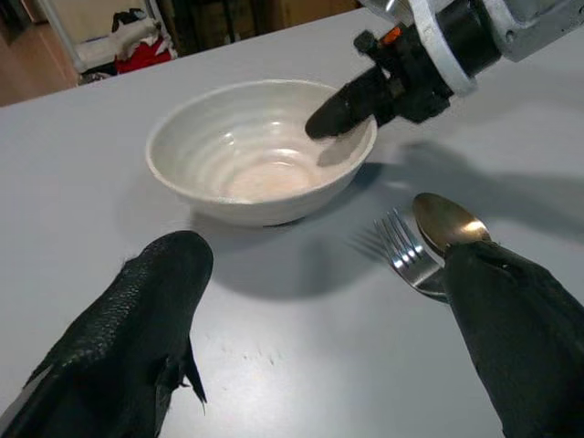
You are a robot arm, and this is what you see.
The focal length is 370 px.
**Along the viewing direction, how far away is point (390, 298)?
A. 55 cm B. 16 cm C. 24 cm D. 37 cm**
C.

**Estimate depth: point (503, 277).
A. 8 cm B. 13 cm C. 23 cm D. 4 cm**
A.

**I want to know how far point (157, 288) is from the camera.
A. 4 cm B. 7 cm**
B.

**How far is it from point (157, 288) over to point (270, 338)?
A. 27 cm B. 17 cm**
B.

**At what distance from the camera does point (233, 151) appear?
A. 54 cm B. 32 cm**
B.

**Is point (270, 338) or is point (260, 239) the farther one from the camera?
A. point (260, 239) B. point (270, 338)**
A.

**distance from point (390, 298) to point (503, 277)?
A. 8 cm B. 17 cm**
B.

